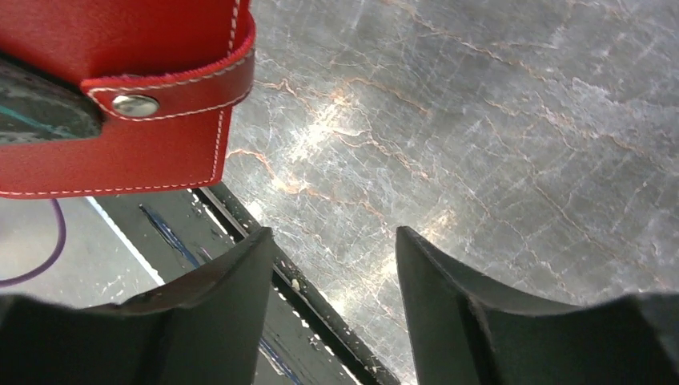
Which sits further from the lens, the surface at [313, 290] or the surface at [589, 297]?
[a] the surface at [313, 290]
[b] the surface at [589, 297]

[a]

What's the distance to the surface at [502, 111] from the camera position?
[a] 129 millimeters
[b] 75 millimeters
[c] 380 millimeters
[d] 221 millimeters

[d]

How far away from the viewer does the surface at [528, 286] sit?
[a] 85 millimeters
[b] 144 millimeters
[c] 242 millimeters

[c]

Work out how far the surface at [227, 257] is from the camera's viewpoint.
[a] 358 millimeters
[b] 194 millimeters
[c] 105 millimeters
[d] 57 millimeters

[c]

